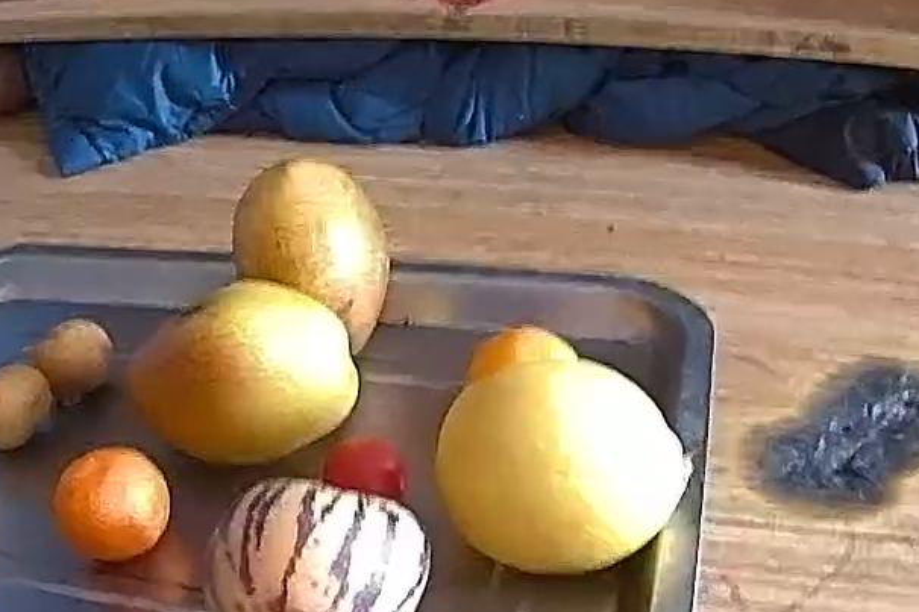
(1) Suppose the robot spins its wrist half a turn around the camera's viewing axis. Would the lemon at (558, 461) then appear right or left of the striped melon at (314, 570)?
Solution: left
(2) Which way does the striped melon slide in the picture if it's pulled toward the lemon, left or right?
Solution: right
